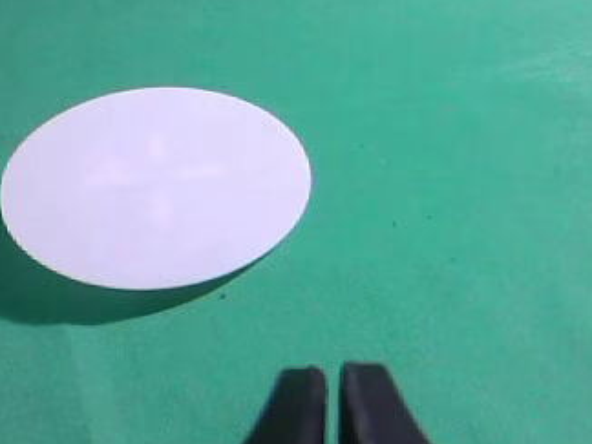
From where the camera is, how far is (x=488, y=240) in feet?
1.022

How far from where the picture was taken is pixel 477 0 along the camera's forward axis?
438mm

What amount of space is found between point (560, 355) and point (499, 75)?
6.14 inches

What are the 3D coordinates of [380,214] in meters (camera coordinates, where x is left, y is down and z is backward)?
(-0.031, -0.003, -0.328)

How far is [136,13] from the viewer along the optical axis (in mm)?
471

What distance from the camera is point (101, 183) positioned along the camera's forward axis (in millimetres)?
350

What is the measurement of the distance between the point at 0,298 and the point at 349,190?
131 mm

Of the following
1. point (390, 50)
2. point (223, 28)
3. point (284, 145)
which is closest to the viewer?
point (284, 145)

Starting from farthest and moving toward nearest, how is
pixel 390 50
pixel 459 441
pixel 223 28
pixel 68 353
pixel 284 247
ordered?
pixel 223 28
pixel 390 50
pixel 284 247
pixel 68 353
pixel 459 441

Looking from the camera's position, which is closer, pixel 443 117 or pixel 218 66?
pixel 443 117

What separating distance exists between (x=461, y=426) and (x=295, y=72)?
8.05 inches

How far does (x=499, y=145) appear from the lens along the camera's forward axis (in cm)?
35.0

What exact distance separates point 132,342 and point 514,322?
0.123 metres

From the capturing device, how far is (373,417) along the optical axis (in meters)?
0.100

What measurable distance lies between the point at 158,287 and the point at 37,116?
0.142 m

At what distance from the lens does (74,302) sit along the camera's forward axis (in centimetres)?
31.4

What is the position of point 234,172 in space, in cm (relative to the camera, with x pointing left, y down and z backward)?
(2.4, -1.9, -35.0)

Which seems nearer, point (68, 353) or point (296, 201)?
point (68, 353)

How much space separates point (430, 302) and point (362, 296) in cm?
2.3

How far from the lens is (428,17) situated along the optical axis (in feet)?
1.418

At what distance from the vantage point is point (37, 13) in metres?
0.482

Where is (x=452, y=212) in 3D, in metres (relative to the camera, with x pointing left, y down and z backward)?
(-0.057, -0.003, -0.324)

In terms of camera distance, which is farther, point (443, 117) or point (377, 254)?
point (443, 117)
